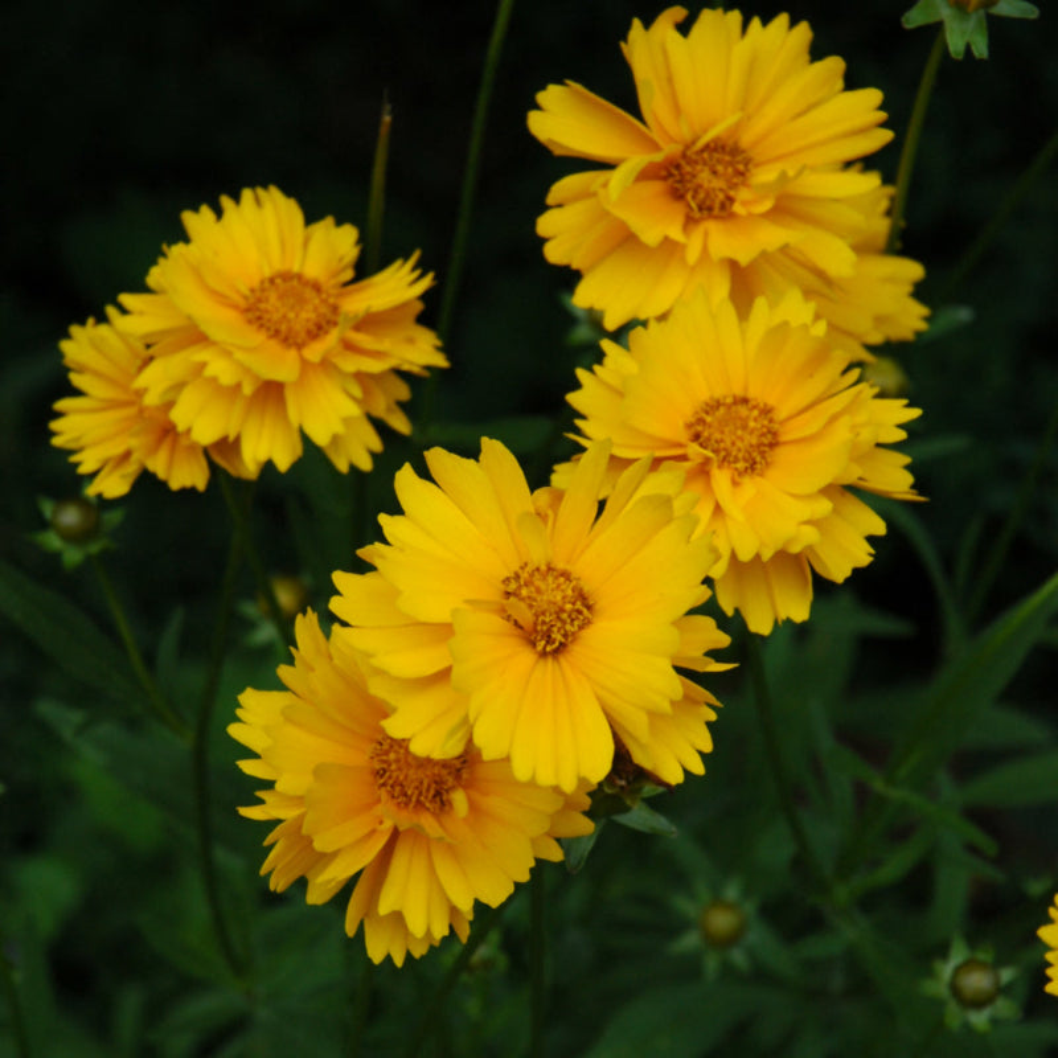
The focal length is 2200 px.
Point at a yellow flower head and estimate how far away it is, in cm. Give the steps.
Position in the image: (717, 172)
Edge pixels: (532, 132), (878, 180)
Size in the image = sqrt((878 - 532)^2 + (180 - 132)^2) = 349 px
Real size: about 5.5 cm
Distance from the camera = focal length * real size / size in the image = 2200 * 5.5 / 349 = 34.7 cm
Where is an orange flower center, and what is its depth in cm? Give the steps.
Position in the image: (415, 775)
Edge pixels: (368, 755), (456, 788)
Size in the image = sqrt((456 - 368)^2 + (788 - 755)^2) = 94 px
Real size: about 1.3 cm
Distance from the camera = focal length * real size / size in the image = 2200 * 1.3 / 94 = 30.4 cm
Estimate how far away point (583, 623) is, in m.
0.299
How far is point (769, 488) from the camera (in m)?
0.320
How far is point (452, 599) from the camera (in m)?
0.293
